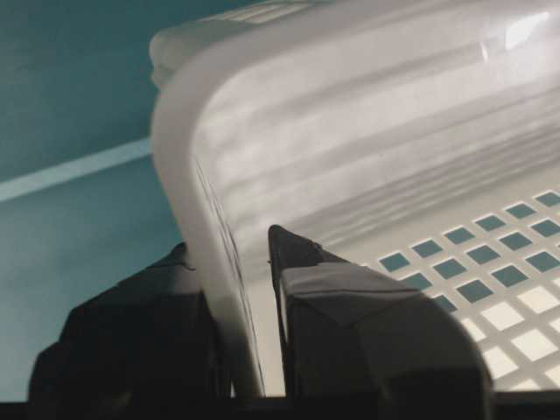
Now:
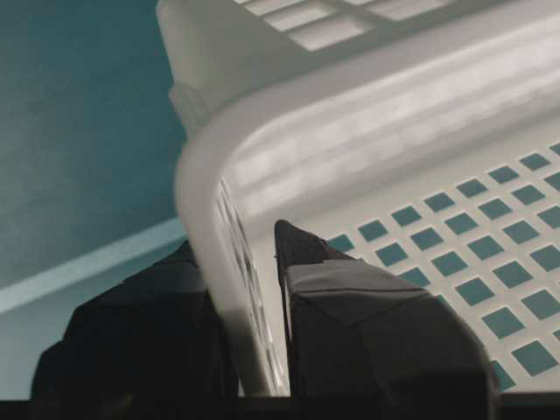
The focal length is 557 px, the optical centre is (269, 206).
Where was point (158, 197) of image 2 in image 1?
[76, 137]
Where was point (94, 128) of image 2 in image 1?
[29, 81]
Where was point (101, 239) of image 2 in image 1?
[31, 167]
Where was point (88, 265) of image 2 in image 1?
[19, 188]
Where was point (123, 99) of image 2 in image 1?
[53, 61]
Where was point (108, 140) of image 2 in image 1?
[39, 91]
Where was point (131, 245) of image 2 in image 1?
[54, 174]
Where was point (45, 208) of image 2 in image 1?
out of view
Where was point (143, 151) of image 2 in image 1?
[65, 101]
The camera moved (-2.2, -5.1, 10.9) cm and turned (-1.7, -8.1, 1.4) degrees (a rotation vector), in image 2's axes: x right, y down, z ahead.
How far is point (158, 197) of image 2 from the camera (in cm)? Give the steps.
Match in image 1: (76, 137)
Lens distortion: small
Corrected for the turn = (76, 137) rotated by (1.7, 8.1, -1.4) degrees = (158, 127)
Disparity in y = 127 − 197 = -70 px
Pixels from centre = 127 − 206 = -79 px
Depth = (focal length × move down − pixels from centre × move ahead) / disparity = (557 × (-5.1) − (-79) × 10.9) / (-70) = (-2840.7 − (-861.1)) / (-70) = -1979.6 / (-70) = 28.3 cm
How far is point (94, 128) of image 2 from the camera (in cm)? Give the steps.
Match in image 1: (29, 81)
Lens distortion: small
Corrected for the turn = (29, 81) rotated by (1.7, 8.1, -1.4) degrees = (113, 75)
Disparity in y = 75 − 128 = -53 px
Pixels from centre = 75 − 206 = -131 px
Depth = (focal length × move down − pixels from centre × move ahead) / disparity = (557 × (-5.1) − (-131) × 10.9) / (-53) = (-2840.7 − (-1427.9)) / (-53) = -1412.8 / (-53) = 26.7 cm
